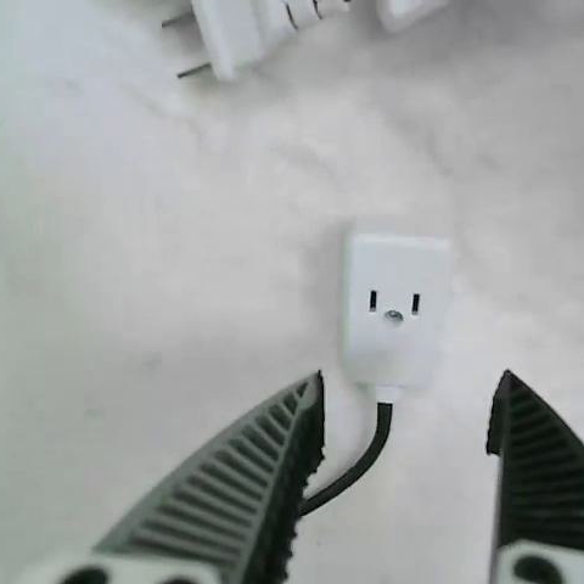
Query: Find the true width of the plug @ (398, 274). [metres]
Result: 0.030 metres
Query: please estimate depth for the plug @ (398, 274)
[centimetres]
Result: 15.9 centimetres
